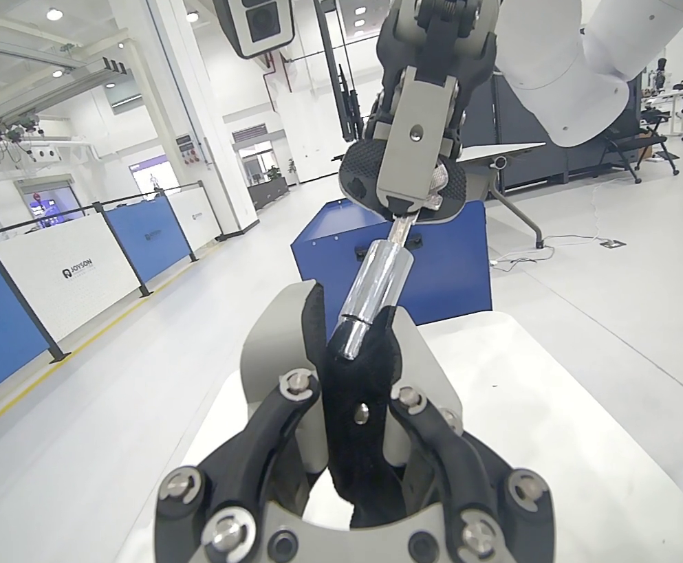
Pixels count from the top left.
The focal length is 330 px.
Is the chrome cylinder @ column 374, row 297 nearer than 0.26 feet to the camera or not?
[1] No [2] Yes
[1] No
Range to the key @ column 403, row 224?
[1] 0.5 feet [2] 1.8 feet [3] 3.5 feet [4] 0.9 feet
[1] 0.5 feet
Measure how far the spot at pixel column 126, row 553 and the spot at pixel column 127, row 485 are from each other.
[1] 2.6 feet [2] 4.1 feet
[2] 4.1 feet
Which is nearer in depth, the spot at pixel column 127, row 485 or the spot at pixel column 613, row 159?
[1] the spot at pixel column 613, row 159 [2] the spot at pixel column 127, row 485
[2] the spot at pixel column 127, row 485
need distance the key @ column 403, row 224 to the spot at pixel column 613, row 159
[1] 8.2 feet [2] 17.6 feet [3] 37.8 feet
[2] 17.6 feet
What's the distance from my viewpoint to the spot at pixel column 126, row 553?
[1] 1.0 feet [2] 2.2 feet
[1] 1.0 feet
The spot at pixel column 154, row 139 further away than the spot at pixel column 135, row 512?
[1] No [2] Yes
[2] Yes
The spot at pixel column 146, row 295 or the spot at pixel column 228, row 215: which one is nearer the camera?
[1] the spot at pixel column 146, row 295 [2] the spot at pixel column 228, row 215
[1] the spot at pixel column 146, row 295
